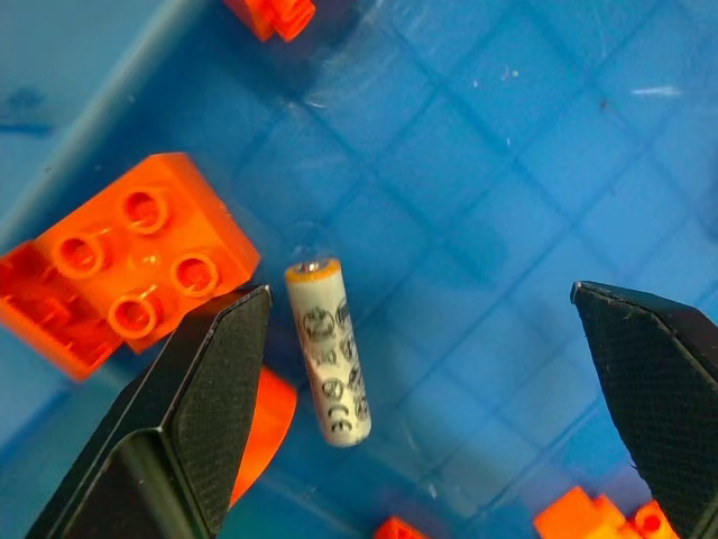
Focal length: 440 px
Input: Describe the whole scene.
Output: Two dark gripper fingers reach down over a blue surface marked with a grid of lines. A whitish battery with an orange band at one end and printed black symbols lies near the left finger. Orange toy bricks are scattered around it, including one with four studs on the left.
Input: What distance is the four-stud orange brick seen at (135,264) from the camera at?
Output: About 8.9 centimetres.
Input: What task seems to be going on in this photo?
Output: Picking up a battery
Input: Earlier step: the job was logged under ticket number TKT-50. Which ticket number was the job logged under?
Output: TKT-50
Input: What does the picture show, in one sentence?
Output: A gripper is over a blue grid-lined surface holding a small battery and several orange toy bricks.
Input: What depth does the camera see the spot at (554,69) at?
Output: 11.3 centimetres from the camera.
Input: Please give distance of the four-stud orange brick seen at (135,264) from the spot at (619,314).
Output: I'd say 9.6 centimetres.
